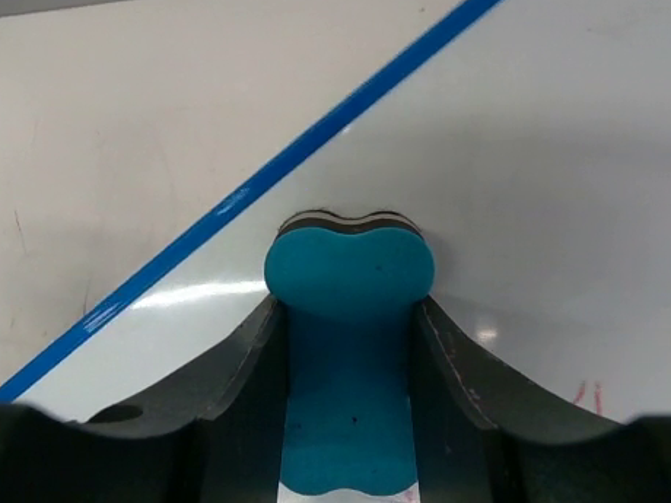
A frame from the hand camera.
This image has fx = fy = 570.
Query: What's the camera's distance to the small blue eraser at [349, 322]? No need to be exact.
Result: 5 in
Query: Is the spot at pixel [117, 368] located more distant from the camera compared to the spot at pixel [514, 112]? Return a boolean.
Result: True
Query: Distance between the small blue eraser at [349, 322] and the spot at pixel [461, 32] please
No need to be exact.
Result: 3 in
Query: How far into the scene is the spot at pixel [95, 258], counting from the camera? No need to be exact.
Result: 15 in
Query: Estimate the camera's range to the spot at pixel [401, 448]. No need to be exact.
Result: 6 in
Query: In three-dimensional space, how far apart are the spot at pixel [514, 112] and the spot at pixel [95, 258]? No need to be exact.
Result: 13 in
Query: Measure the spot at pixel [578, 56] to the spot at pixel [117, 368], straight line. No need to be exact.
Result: 6 in
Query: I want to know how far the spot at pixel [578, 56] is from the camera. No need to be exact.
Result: 5 in
